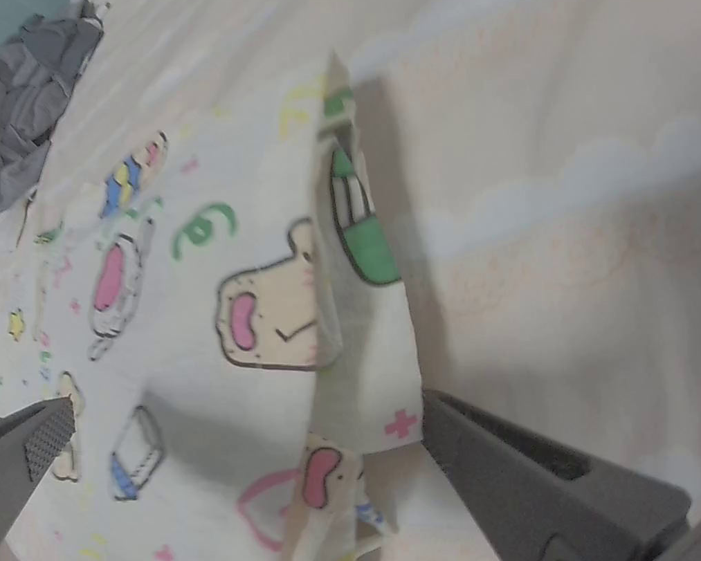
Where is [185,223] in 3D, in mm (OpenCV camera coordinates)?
(-47, -16, 94)

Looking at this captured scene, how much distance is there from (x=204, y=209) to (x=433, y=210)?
0.07 m

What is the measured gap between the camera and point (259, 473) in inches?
3.00

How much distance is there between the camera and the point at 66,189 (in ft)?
0.89

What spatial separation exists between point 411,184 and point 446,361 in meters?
0.05

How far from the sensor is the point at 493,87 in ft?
0.34

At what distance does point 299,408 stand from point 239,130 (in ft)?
0.25

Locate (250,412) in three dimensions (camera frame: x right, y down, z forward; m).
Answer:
(-0.021, 0.031, 0.079)

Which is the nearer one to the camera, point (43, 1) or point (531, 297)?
point (531, 297)

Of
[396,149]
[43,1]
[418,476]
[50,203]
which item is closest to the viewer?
[418,476]

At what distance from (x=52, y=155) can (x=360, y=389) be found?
1.566 feet

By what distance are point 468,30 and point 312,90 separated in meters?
0.07

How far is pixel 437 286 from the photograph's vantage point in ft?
0.35

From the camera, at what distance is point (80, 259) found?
12.8 cm

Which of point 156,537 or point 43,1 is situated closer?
point 156,537

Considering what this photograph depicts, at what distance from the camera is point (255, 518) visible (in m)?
0.07

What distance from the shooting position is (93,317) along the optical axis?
0.12m

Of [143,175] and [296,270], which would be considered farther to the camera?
[143,175]

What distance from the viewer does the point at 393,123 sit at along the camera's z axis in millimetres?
121

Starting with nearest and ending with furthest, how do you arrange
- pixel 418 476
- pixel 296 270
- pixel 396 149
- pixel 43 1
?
pixel 296 270
pixel 418 476
pixel 396 149
pixel 43 1

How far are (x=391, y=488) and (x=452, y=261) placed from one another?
0.216 ft

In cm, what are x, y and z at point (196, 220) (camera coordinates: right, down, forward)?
(-4.2, -1.6, 9.2)

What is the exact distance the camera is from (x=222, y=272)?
83 millimetres
